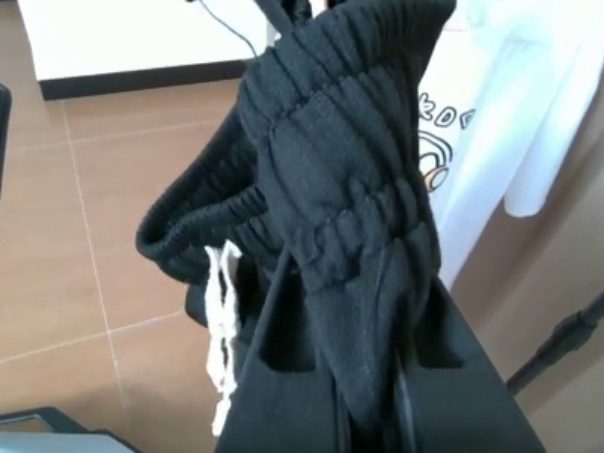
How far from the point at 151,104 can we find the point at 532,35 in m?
1.58

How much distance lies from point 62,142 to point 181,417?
1093 millimetres

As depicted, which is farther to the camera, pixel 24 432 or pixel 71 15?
pixel 71 15

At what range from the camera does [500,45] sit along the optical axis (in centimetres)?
72.0

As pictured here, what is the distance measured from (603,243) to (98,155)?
155.8 cm

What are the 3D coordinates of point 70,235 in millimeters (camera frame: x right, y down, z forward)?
(-704, 29, 1488)

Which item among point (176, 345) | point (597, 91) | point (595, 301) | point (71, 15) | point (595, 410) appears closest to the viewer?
point (595, 301)

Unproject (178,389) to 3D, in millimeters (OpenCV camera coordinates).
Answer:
(-317, 420, 1246)

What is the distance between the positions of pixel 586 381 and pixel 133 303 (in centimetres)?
113.1

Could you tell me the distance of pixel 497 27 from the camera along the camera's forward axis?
701 mm

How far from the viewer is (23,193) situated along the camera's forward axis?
1562 millimetres

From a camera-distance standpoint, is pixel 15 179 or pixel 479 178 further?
pixel 15 179

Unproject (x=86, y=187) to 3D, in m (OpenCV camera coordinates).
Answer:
(-0.713, -0.128, 1.628)

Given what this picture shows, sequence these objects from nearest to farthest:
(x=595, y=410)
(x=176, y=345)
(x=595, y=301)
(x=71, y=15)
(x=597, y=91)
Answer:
(x=595, y=301)
(x=597, y=91)
(x=595, y=410)
(x=176, y=345)
(x=71, y=15)

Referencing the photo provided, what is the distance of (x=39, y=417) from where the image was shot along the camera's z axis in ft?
3.18

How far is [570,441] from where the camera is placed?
1.01 meters

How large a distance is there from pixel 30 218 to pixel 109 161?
340 millimetres

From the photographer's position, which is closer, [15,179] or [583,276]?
[583,276]

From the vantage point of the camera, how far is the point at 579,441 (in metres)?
0.98

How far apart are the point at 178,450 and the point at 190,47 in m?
1.54

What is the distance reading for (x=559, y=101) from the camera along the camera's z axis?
75.2cm

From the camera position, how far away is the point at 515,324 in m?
1.07

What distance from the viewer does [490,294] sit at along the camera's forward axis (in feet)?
3.64
